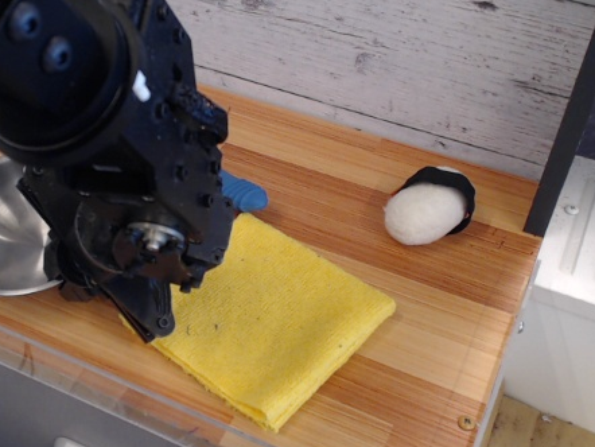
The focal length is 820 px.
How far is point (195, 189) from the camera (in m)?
0.259
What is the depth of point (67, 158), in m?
0.203
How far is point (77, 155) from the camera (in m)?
0.202
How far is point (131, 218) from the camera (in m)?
0.261
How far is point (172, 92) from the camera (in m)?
0.243
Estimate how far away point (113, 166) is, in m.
0.237
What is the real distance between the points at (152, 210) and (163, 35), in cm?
5.3
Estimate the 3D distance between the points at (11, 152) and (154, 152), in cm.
4.2
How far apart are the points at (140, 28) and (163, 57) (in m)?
0.014
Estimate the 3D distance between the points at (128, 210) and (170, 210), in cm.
1.4
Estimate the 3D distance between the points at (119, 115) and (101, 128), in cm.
0.6
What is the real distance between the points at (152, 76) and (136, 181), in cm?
3.3
